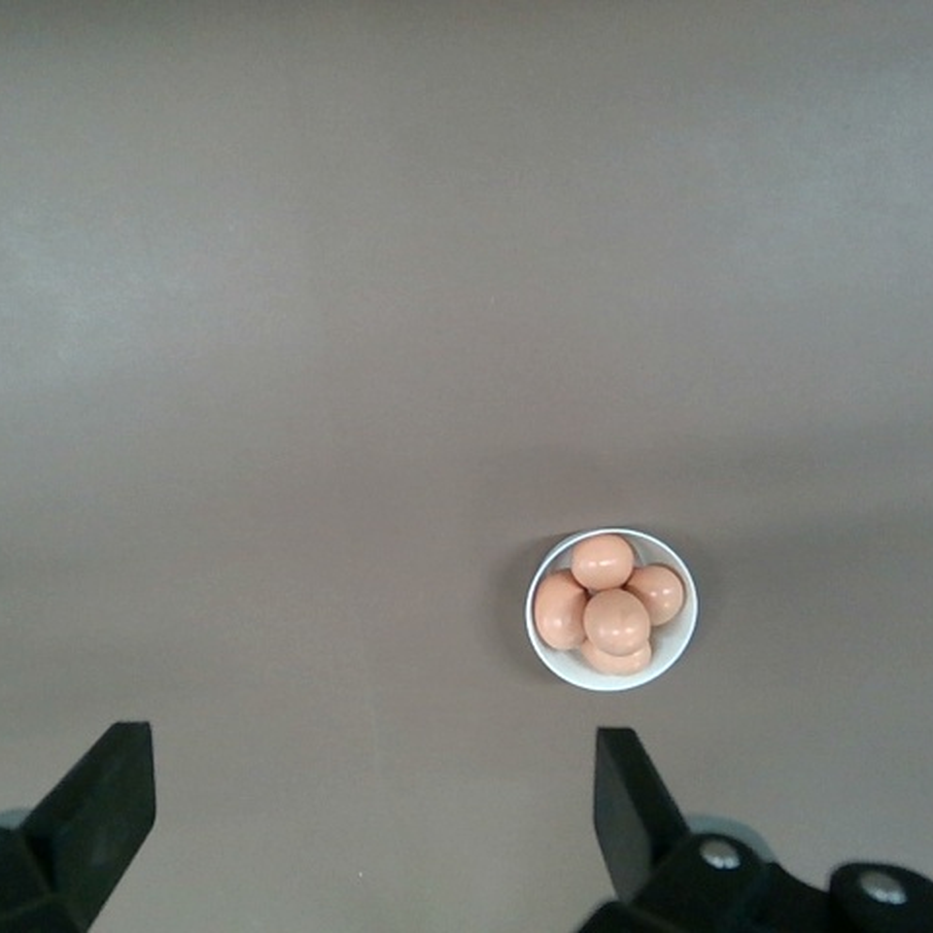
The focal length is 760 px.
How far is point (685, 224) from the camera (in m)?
0.522
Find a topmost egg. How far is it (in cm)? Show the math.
Pixel: (605, 554)
Endpoints: (572, 562), (634, 562)
Span in pixels = 634 − 572 = 62 px
True span ≈ 4.3 cm
Distance = focal length × true span / span in pixels = 760 × 4.3 / 62 = 52.7 cm
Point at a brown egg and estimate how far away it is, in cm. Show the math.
Pixel: (562, 597)
Endpoints: (560, 572), (560, 648)
Span in pixels = 648 − 572 = 76 px
True span ≈ 5.3 cm
Distance = focal length × true span / span in pixels = 760 × 5.3 / 76 = 53.0 cm
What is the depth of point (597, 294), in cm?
53.1
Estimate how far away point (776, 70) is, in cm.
50.5
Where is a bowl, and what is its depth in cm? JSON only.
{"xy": [669, 640], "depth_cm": 53.1}
